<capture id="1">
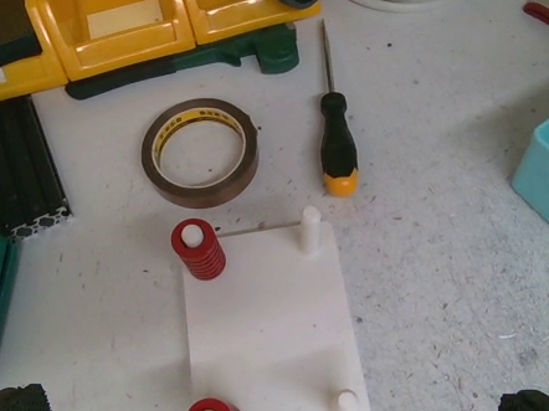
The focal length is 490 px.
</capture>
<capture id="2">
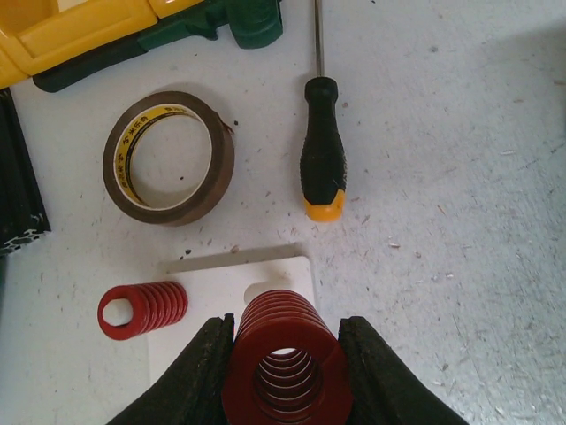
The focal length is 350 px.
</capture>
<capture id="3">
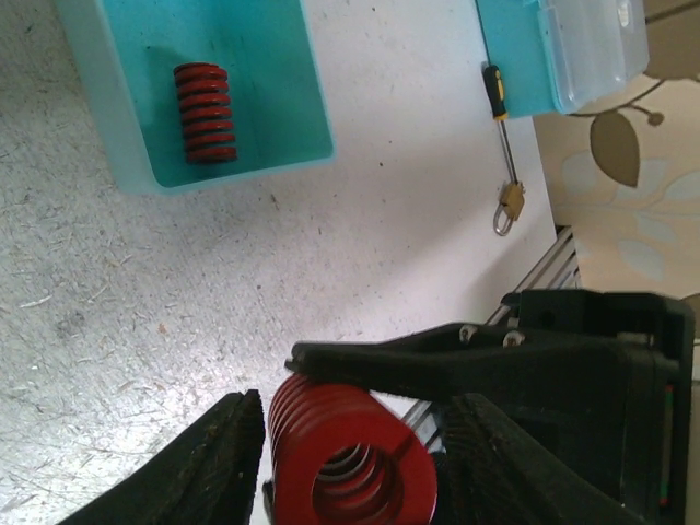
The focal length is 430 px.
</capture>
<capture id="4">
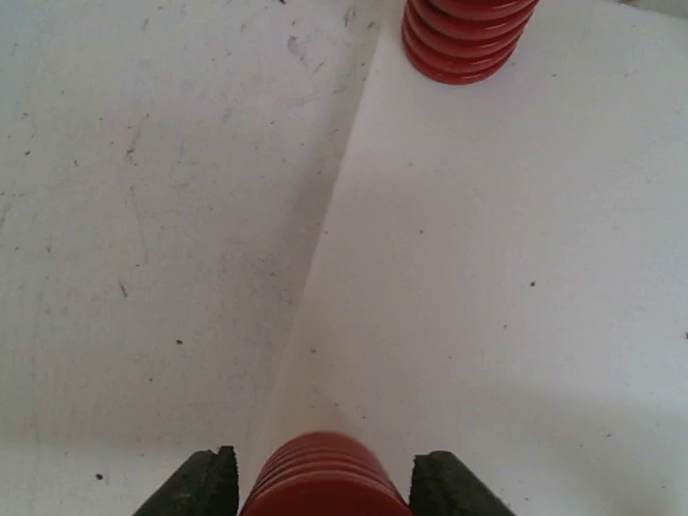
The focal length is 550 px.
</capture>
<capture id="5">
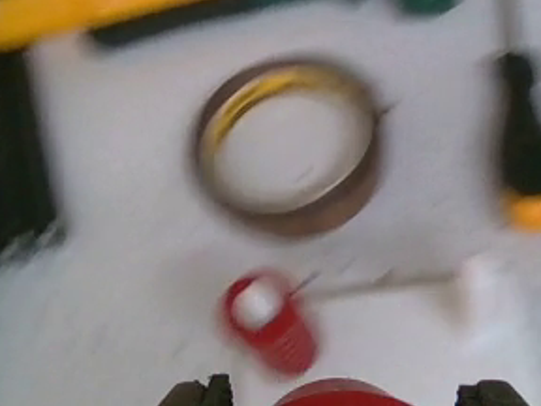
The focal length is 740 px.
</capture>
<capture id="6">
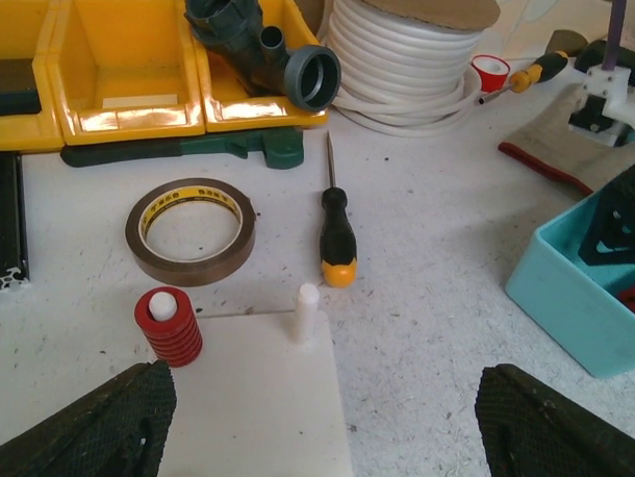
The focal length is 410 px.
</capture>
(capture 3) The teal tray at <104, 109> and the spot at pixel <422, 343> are 187 millimeters apart.
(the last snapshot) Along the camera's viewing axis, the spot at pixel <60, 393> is 253 millimeters out.
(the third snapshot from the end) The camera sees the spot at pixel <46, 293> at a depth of 150 millimeters.
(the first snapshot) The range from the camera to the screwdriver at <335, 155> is 391 millimeters.
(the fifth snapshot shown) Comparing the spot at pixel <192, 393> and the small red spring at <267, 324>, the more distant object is the small red spring at <267, 324>.
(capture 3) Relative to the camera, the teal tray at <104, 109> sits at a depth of 203 millimeters.
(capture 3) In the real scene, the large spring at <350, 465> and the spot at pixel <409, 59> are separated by 392 millimeters, point to point.
